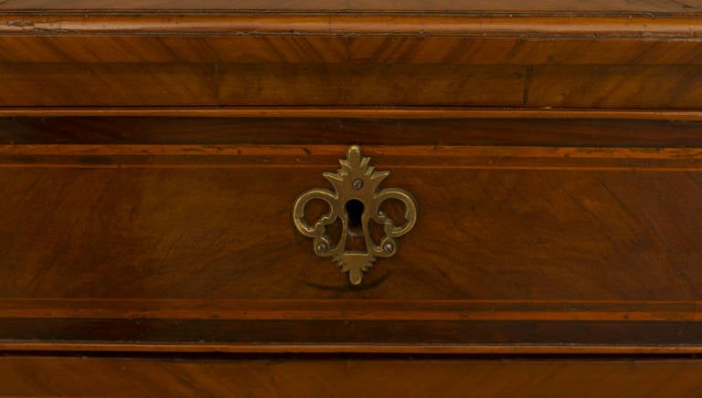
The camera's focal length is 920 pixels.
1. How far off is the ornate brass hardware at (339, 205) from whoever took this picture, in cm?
53.8 cm
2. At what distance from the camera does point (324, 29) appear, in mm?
499 mm
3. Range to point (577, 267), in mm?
554 mm
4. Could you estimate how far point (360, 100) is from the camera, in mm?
522 mm
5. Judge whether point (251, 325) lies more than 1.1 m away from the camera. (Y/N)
N
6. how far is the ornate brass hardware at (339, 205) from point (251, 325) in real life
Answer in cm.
9.8 cm
